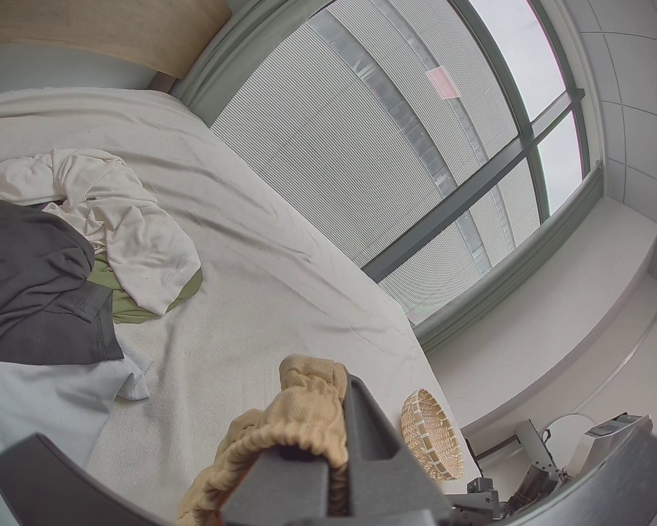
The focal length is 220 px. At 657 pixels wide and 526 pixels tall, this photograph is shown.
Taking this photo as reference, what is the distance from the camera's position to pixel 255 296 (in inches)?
16.63

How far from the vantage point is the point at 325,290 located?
0.708 meters

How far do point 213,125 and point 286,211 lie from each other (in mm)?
629

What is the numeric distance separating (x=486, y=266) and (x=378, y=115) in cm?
144.5

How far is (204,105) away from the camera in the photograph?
0.797 metres

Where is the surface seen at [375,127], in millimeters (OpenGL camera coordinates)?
(257, 747, -1065)

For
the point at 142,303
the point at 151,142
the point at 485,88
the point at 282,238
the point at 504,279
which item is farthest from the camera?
the point at 504,279

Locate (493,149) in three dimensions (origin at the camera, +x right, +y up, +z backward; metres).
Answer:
(1.161, 0.805, -1.195)

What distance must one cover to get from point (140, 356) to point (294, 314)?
329mm

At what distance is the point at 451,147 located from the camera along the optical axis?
3.834ft

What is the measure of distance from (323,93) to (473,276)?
1.714 meters

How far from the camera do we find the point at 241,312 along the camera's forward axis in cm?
36.5

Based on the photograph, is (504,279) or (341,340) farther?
(504,279)

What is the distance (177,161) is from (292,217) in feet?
1.836

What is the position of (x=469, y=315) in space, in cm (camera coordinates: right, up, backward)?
(122.2, -45.7, -165.0)

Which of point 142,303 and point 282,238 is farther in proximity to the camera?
point 282,238

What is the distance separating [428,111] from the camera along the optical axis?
1038mm

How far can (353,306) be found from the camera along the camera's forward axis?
31.92 inches

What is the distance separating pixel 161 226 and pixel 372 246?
1.316 m

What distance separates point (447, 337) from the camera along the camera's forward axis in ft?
5.621

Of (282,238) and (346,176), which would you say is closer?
(282,238)

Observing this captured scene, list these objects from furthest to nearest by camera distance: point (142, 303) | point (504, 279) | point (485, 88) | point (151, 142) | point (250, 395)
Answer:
point (504, 279) > point (485, 88) > point (151, 142) > point (250, 395) > point (142, 303)

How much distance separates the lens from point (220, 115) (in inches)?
35.78
